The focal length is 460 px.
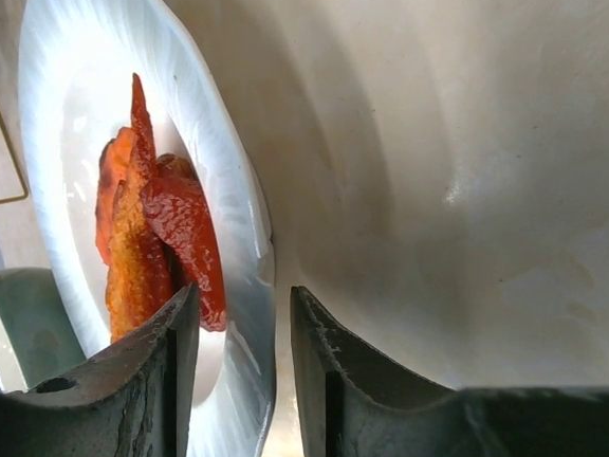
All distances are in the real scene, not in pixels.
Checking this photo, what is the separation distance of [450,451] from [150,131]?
144 mm

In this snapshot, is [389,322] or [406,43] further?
[389,322]

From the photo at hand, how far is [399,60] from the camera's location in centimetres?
11.5

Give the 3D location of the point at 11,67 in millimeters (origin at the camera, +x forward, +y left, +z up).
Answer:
(356, 244, 135)

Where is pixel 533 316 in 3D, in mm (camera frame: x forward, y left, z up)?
(107, -51, -20)

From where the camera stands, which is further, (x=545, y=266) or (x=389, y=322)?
(x=389, y=322)

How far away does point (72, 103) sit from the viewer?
20.6 centimetres

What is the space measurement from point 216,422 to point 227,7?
14.2cm

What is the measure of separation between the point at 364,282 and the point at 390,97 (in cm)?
5.4

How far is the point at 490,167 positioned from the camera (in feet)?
0.346

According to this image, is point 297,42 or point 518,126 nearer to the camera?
point 518,126

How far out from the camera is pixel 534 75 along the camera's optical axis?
9.5cm

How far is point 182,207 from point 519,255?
0.322 feet

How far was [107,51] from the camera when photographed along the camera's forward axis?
17.0 cm

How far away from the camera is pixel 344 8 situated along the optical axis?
0.122m

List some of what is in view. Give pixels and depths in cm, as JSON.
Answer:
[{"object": "white ribbed plate", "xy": [248, 218], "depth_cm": 12.1}, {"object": "small bowl", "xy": [19, 314], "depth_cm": 24.1}]

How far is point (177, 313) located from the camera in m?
0.112

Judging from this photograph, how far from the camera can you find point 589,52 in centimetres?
8.8
